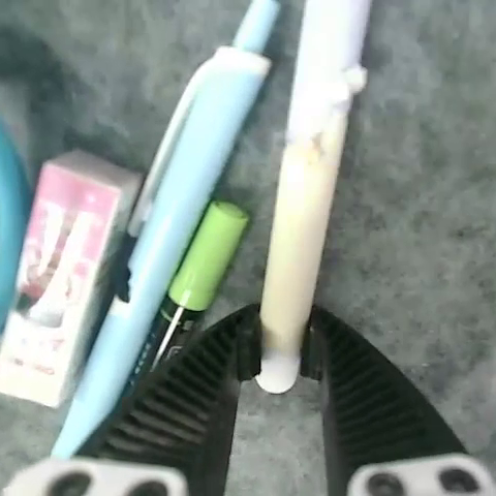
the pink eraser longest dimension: 60 mm
